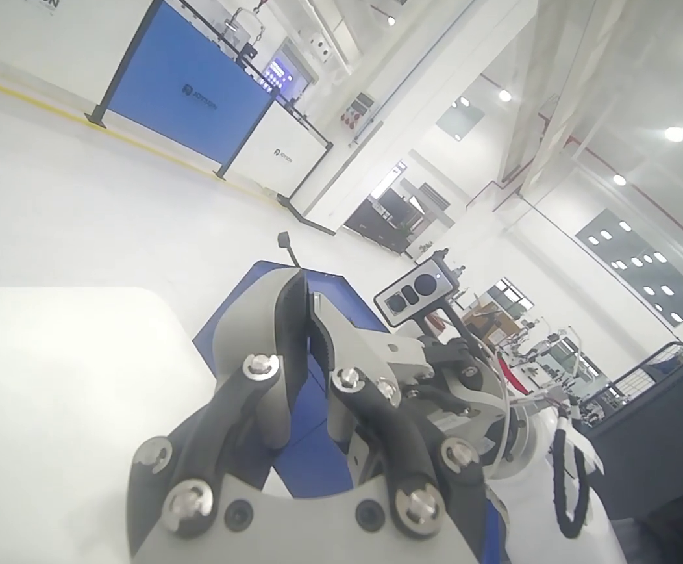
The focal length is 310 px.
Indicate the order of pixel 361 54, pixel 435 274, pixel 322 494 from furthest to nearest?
1. pixel 361 54
2. pixel 322 494
3. pixel 435 274

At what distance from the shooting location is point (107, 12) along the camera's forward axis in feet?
6.39

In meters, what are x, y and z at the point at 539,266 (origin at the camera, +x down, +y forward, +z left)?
(-0.287, 6.008, -3.641)

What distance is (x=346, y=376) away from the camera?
8.7cm

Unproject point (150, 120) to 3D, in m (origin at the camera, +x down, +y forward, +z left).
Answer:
(-1.478, 2.689, 1.730)

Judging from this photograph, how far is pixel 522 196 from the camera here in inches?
251.29

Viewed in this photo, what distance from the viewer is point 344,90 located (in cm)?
432.9

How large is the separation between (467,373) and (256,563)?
161 mm

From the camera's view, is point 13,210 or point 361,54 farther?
point 361,54

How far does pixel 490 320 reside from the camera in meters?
2.92

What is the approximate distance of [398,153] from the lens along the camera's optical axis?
4676 millimetres

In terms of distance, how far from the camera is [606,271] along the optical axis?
5.56 meters

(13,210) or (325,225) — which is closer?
(13,210)

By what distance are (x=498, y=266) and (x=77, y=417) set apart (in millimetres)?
6851

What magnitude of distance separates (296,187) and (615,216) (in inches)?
217.83

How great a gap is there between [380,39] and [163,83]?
303.0 centimetres

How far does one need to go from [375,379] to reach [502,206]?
7271 millimetres

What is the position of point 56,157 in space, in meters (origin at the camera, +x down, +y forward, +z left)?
(-0.761, 1.681, 1.718)

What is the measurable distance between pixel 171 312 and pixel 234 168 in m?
3.65

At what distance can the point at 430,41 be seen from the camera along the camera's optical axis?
400.3cm

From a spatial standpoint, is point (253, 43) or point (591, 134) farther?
point (591, 134)

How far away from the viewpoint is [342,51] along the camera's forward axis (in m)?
4.56

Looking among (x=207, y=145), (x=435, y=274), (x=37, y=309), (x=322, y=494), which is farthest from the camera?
(x=207, y=145)
